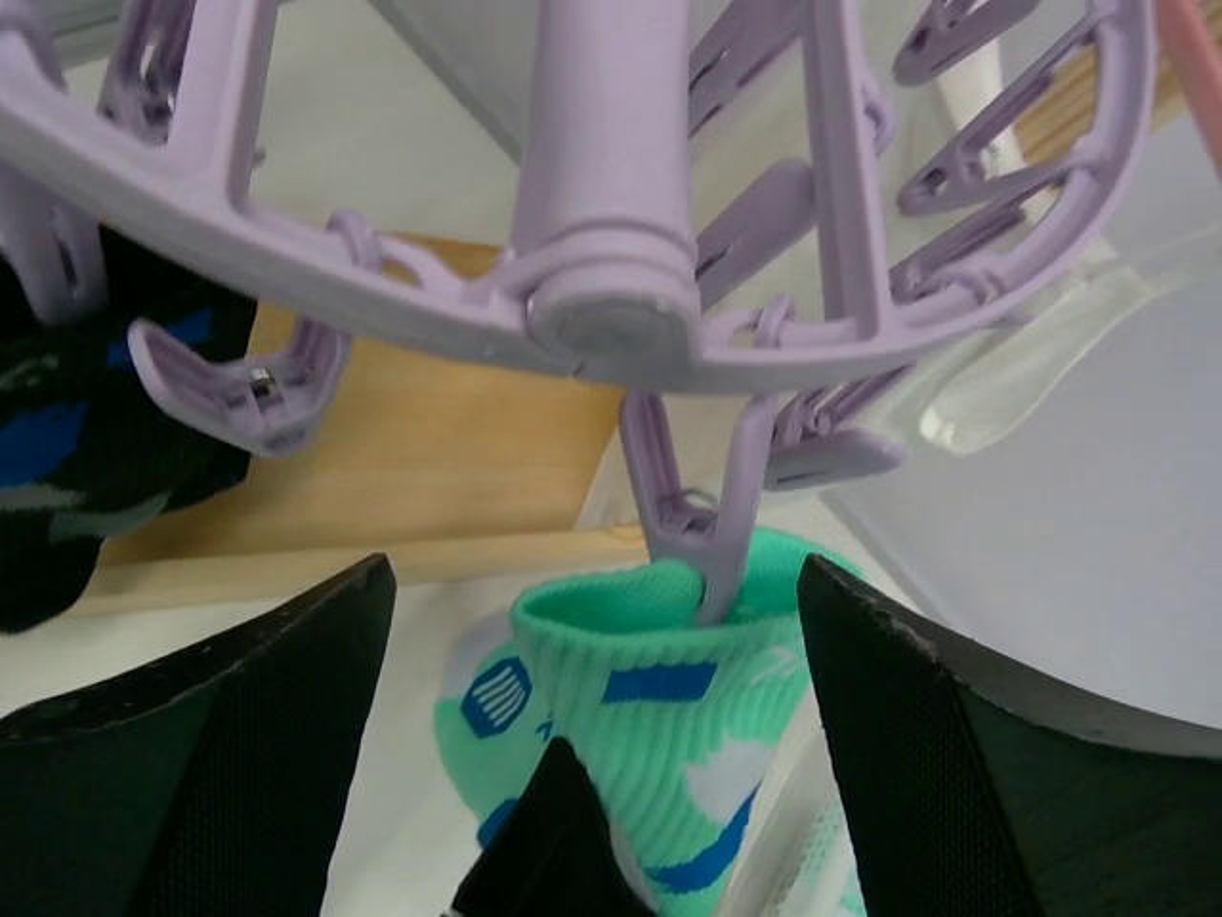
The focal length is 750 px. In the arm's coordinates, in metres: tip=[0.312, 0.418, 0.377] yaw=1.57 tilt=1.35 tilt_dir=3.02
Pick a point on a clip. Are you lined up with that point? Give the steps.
Clip: at (697, 526)
Where the gripper would land if lowered vertically: (547, 592)
Error right in the image ≈ 0.025 m
Error up in the image ≈ 0.013 m
Image right, in the arm's axes = (cos(yaw), sin(yaw)) = (cos(1.57), sin(1.57)) = (0.001, 1.000)
Image up, in the arm's axes = (-sin(yaw), cos(yaw)) = (-1.000, 0.001)
Move = error right × image right + error up × image up = 0.025 × (0.001, 1.000) + 0.013 × (-1.000, 0.001) = (-0.013, 0.025) m
Target = tip + move = (0.312, 0.418) + (-0.013, 0.025) = (0.299, 0.443) m
Length of the move = √((-0.013)² + 0.025²) = 0.028 m
Lined up (within 0.02 m)? 0.028 ≥ 0.02, so no
